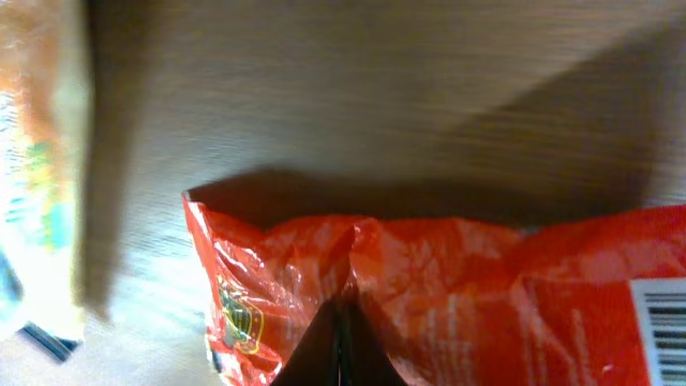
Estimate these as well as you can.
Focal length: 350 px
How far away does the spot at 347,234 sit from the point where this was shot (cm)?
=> It's about 9.6 centimeters away.
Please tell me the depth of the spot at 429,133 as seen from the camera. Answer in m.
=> I'd say 0.089 meters.
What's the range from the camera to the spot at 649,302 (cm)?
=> Somewhere near 7.3 centimeters.
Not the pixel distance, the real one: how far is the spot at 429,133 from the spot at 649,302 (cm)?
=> About 5.9 centimeters.
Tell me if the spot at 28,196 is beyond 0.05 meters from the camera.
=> yes
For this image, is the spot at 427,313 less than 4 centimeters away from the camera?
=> no
